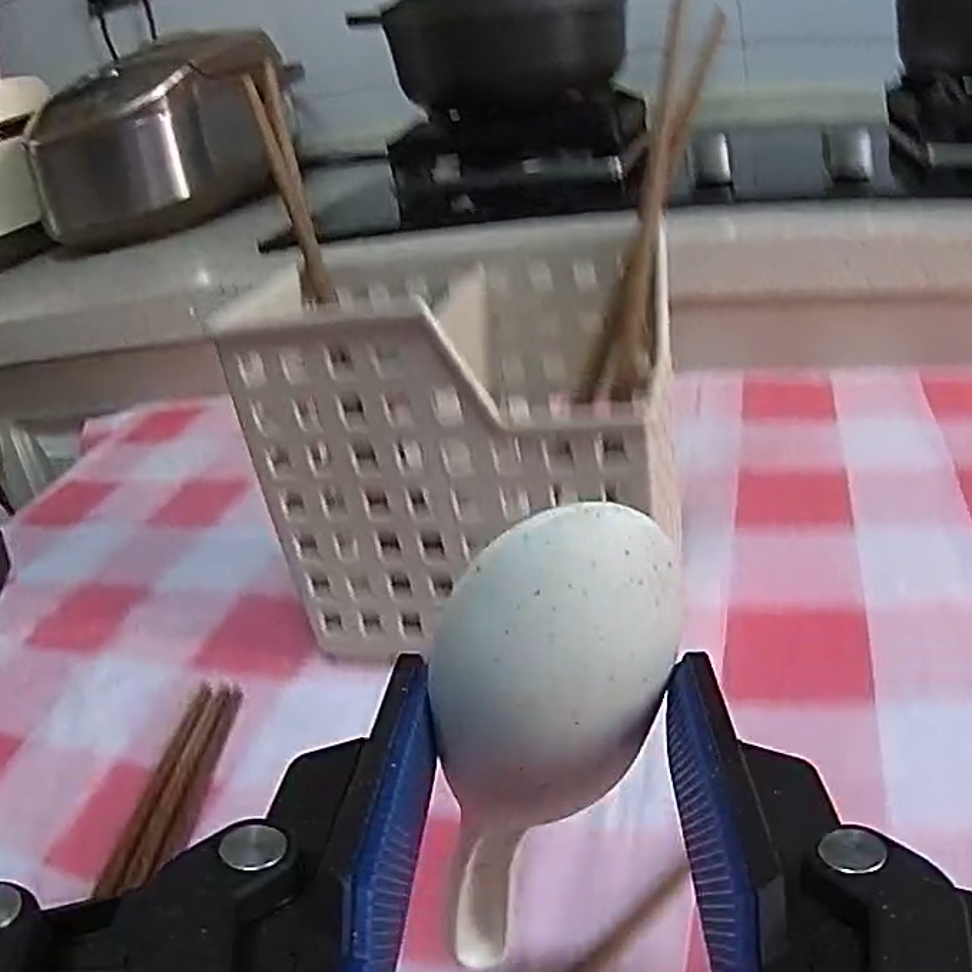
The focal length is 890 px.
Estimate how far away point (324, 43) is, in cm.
107.4
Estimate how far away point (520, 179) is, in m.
0.735
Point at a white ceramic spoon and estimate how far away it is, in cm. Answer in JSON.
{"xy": [557, 643], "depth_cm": 10.9}
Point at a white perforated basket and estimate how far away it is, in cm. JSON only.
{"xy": [414, 417], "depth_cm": 28.5}
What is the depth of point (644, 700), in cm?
11.4
